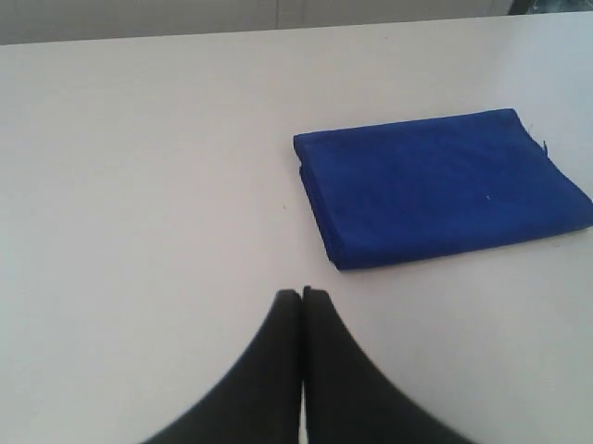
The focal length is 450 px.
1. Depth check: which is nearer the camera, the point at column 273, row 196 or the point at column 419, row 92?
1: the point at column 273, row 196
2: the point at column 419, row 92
1
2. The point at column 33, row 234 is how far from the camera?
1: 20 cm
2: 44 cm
2
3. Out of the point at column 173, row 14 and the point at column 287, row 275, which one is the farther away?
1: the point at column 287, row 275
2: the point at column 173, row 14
2
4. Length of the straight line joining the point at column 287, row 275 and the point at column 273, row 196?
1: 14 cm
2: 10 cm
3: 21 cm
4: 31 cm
2
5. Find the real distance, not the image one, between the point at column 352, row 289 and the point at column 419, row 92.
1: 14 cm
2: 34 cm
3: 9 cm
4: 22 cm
2
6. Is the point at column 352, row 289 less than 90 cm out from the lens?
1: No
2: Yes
2
